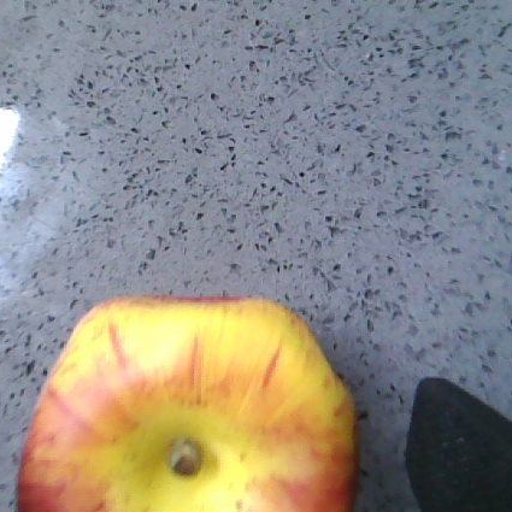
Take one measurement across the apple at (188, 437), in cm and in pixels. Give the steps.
True span: about 6.3 cm
Edge pixels: (28, 437), (355, 437)
Apparent span = 355 - 28 = 327 px
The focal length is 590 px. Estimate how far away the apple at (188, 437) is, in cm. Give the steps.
Distance from the camera = focal length * true span / apparent span = 590 * 6.3 / 327 = 11.4 cm
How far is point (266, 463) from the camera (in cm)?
11.1
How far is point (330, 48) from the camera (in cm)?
19.3
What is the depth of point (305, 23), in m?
0.196
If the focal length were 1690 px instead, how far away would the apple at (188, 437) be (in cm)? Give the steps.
Distance from the camera = focal length * true span / apparent span = 1690 * 6.3 / 327 = 32.6 cm
